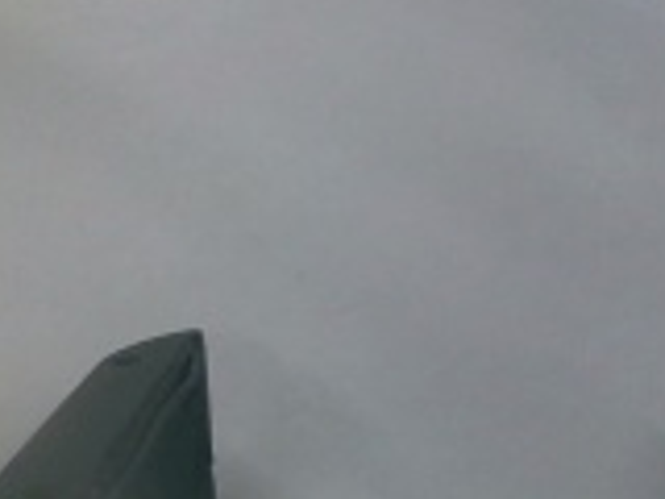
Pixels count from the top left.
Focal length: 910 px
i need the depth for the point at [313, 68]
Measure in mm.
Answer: approx. 149 mm
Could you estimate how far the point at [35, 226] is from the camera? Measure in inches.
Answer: approx. 5.1 in
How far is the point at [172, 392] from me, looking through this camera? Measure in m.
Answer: approx. 0.082 m
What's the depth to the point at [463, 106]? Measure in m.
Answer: approx. 0.145 m
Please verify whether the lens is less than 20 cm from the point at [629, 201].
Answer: yep
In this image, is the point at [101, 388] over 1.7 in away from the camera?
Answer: yep
